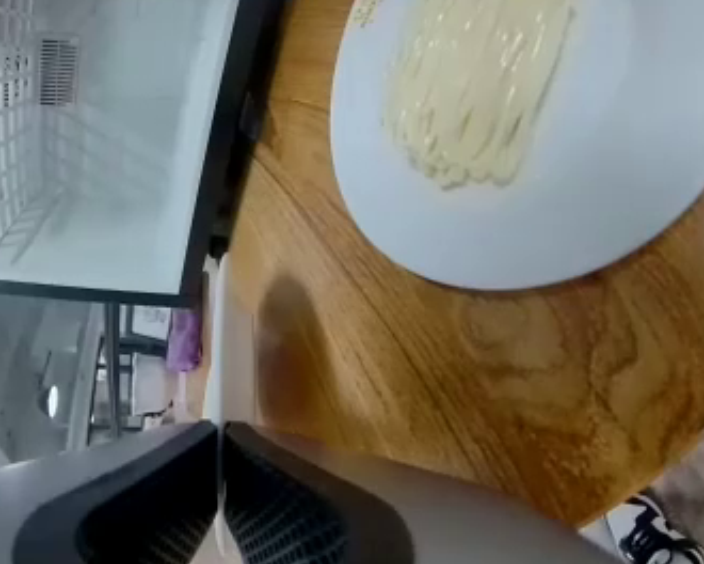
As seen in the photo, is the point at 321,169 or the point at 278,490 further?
the point at 321,169

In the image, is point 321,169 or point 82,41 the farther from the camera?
point 82,41

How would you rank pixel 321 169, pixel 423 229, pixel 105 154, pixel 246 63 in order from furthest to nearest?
pixel 105 154 > pixel 246 63 > pixel 321 169 > pixel 423 229

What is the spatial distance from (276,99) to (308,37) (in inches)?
2.28

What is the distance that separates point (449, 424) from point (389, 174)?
9.0 centimetres

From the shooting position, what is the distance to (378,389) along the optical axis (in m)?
0.134

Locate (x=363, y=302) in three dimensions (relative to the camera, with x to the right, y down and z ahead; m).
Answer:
(0.005, 0.009, 0.147)

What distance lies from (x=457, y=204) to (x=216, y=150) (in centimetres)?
21.6

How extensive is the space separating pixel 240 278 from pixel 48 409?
5.922 m

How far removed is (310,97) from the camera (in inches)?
7.69

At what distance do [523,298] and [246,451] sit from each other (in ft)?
0.297

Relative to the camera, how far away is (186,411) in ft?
1.440

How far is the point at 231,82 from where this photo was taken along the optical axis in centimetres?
21.5

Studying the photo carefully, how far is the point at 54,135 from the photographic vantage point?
0.282 metres

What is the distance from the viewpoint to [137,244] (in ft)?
1.047

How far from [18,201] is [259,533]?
440 mm

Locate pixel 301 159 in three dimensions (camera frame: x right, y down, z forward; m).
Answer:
(-0.029, -0.079, 0.201)

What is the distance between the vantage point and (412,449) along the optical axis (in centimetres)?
11.6

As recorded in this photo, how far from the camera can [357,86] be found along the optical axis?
0.139 m

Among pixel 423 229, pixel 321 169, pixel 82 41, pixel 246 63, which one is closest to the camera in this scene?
pixel 423 229

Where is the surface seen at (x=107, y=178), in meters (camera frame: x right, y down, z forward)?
(-0.339, -0.154, 0.356)

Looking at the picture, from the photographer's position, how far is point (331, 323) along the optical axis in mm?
165

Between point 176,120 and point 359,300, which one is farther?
point 176,120
